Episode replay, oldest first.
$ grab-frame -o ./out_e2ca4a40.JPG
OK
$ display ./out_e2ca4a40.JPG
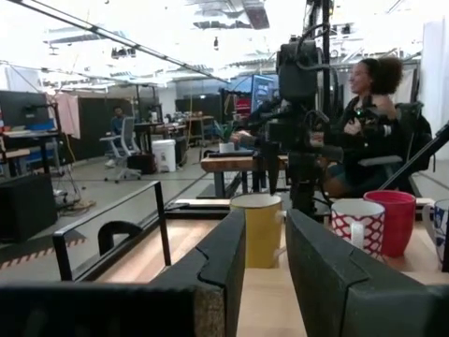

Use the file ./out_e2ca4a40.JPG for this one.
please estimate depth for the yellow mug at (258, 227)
Around 0.49 m.

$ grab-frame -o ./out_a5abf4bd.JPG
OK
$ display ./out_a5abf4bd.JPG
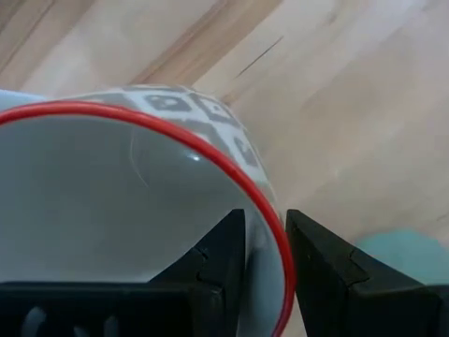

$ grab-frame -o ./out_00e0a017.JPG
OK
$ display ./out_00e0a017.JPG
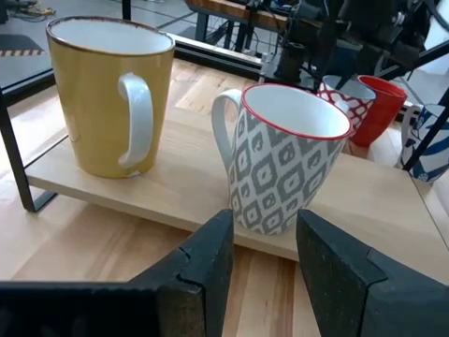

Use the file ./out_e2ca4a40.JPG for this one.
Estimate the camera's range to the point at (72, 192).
Its depth is about 4.94 m.

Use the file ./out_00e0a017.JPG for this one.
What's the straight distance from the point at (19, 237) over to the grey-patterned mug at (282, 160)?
About 0.23 m apart.

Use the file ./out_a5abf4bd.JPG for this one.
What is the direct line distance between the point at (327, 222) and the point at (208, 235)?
Roughly 0.11 m.

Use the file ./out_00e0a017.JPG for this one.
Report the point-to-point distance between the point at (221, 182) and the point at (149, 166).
Close to 0.07 m.

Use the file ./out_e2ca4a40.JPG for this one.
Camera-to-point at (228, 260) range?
The camera is 0.07 m from the point at (228, 260).

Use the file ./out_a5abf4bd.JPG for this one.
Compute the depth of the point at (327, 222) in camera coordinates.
The point at (327, 222) sits about 0.17 m away.

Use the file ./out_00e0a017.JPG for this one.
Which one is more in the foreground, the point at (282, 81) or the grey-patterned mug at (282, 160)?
The grey-patterned mug at (282, 160) is in front.

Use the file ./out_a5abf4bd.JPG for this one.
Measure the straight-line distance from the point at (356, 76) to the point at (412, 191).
Roughly 0.07 m in a straight line.

